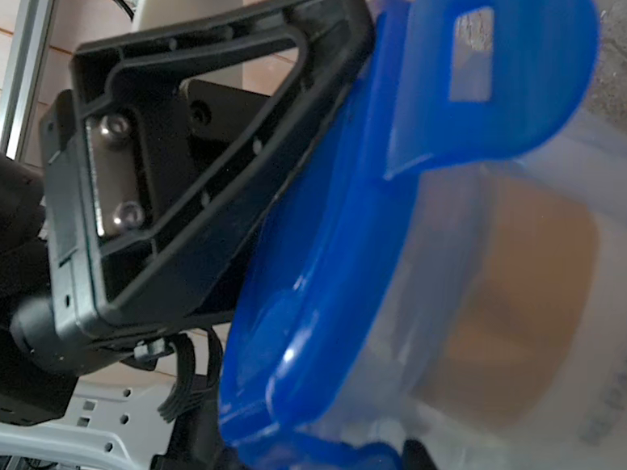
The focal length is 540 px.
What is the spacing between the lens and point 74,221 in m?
0.132

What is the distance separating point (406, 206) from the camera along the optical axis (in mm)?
82

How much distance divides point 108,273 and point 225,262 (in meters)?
0.027

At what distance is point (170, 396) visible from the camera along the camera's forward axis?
1.206 feet

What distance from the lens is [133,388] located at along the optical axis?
0.388m

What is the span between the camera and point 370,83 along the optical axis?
0.088 meters

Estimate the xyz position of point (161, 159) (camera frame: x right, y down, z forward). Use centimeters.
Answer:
(-3.5, -1.7, 12.5)

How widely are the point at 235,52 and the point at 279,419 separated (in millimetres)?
68

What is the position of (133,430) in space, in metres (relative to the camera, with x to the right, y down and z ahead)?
(-0.118, 0.117, 0.378)

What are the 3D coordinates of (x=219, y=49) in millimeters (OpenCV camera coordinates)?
(-20, -37, 113)

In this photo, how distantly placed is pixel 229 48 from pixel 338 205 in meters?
0.046

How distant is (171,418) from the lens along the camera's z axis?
1.205 ft

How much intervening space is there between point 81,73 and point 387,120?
0.262 feet

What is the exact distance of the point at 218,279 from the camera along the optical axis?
12.5 centimetres

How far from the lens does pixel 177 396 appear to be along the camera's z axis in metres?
0.369

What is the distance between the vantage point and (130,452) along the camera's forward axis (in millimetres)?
376

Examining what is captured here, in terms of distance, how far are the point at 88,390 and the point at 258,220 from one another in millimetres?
323
